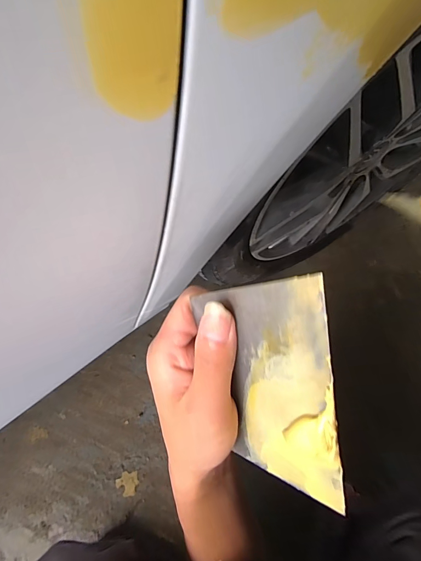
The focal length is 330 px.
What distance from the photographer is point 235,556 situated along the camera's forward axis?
0.890ft

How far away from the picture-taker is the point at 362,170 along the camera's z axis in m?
0.563

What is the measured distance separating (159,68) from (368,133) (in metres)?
0.482

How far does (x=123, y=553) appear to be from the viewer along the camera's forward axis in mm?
253

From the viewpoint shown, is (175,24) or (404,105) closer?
(175,24)

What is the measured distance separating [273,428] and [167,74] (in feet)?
0.569

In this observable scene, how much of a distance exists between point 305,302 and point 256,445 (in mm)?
113

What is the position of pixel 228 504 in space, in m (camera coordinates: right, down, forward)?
(0.013, 0.169, 0.251)

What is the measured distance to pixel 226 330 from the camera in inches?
6.32

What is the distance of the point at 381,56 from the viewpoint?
0.181m

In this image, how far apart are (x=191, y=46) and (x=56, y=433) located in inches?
27.95

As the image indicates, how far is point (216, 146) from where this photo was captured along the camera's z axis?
15.2 cm

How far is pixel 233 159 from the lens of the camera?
0.168 metres

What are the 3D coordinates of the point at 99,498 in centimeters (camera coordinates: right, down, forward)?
(-20.5, 40.1, 59.5)

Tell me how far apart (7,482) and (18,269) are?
0.431 meters

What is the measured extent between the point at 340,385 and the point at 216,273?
0.465 m

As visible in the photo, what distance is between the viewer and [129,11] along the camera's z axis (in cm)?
8.1

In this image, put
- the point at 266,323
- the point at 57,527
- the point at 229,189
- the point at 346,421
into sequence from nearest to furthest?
the point at 266,323 < the point at 229,189 < the point at 57,527 < the point at 346,421

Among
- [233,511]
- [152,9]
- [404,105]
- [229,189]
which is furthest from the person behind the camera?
[404,105]

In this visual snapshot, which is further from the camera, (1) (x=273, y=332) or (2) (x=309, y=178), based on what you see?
(2) (x=309, y=178)

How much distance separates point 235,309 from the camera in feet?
0.525

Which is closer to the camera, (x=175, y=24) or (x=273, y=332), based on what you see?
(x=175, y=24)

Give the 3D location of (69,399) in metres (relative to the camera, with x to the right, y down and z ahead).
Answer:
(-0.284, 0.240, 0.645)
